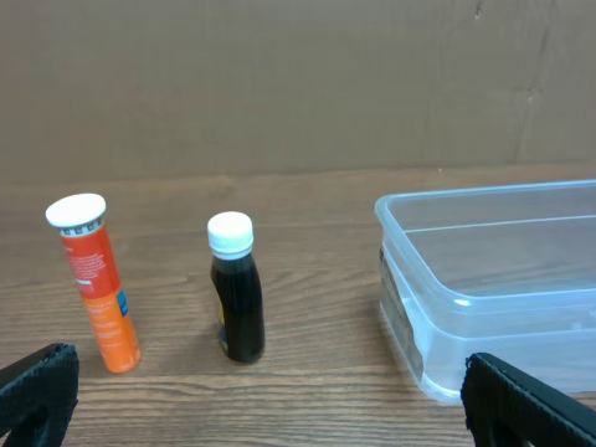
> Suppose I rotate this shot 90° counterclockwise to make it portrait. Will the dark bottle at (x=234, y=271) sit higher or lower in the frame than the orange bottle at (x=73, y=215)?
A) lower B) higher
B) higher
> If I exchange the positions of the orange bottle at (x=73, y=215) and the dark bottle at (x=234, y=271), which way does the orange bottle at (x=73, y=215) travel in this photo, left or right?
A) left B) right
B) right
